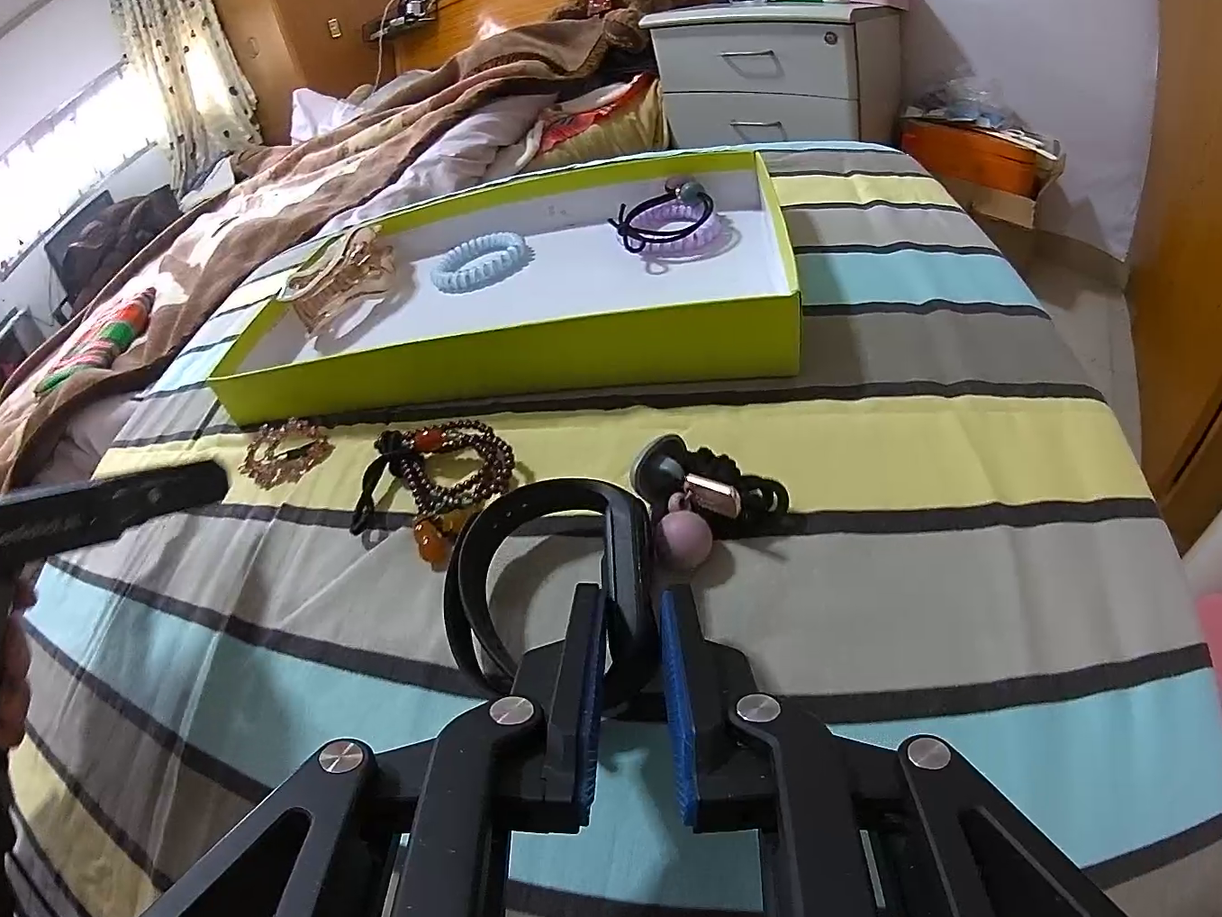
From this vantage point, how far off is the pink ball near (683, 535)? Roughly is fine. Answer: 5 in
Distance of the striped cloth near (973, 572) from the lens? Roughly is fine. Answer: 5 in
